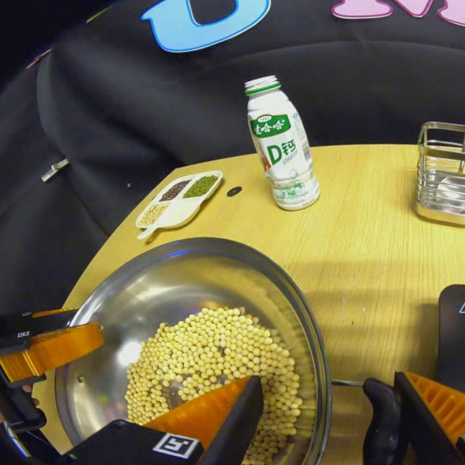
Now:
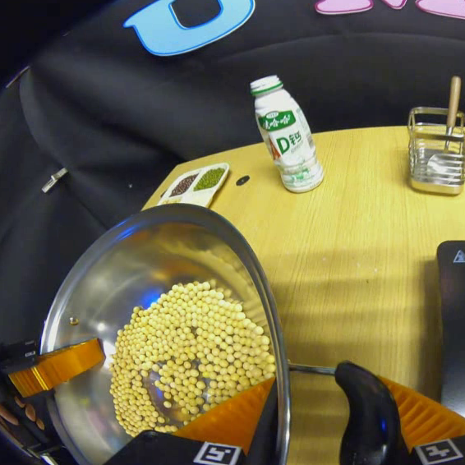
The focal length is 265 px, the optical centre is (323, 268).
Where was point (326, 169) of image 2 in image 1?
[323, 187]
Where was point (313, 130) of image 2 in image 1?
[312, 141]
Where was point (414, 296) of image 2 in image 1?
[406, 345]
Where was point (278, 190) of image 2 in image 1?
[269, 205]
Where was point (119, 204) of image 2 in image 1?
[114, 202]
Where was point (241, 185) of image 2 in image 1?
[231, 196]
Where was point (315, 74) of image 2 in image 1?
[326, 83]
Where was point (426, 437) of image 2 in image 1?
on the gripper
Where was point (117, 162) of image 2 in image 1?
[117, 160]
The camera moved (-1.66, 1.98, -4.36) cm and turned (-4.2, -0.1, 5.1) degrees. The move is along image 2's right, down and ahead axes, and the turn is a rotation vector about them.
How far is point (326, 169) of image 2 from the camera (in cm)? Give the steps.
Same point in image 1: (323, 187)
Lens distortion: too large to triangulate
Depth by eye ≈ 41.7 cm
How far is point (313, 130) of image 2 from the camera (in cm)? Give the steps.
Same point in image 1: (312, 141)
Lens distortion: too large to triangulate
Depth by eye ≈ 58.6 cm
